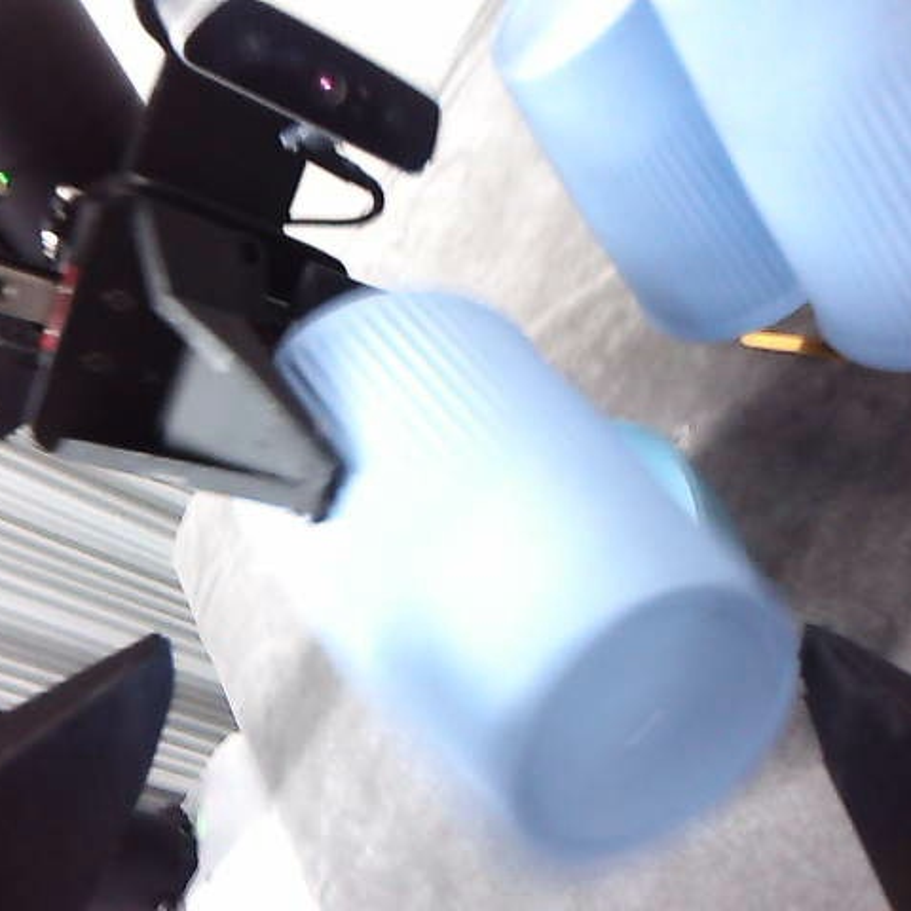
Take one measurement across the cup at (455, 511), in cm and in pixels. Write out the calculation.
Real size ≈ 13.1 cm
Endpoints: (283, 345), (737, 784)
Size in the image = √((737 - 283)² + (784 - 345)²) = 632 px
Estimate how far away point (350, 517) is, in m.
0.173
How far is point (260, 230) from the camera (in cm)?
23.6
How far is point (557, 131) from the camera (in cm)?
23.8
